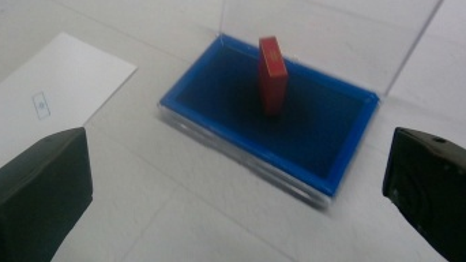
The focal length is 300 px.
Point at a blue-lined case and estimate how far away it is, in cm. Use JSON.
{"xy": [303, 126], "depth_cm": 19.7}
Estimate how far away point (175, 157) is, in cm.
21.2
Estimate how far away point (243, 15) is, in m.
0.272
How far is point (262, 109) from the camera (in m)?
0.207
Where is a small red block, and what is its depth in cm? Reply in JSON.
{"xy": [274, 75], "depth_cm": 16.7}
